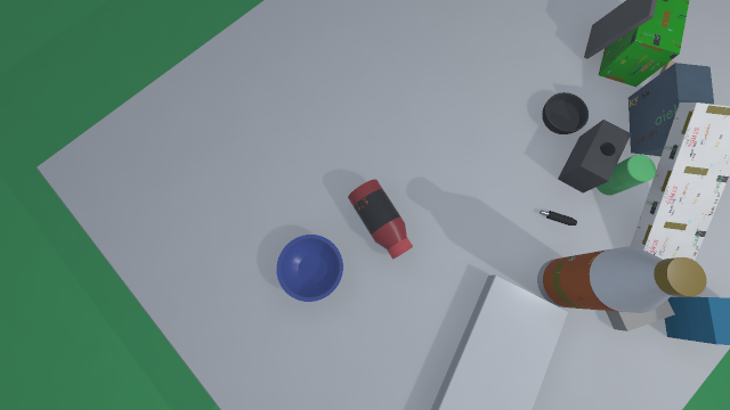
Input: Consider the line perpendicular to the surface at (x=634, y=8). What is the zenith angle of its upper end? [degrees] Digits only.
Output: 75
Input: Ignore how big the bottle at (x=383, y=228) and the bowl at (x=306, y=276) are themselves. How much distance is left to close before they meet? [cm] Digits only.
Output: 4
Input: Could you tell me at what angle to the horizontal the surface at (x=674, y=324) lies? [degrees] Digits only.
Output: 90
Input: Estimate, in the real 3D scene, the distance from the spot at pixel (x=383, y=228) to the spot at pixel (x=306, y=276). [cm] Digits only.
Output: 12
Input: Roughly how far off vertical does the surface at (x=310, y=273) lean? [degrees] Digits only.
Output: 90
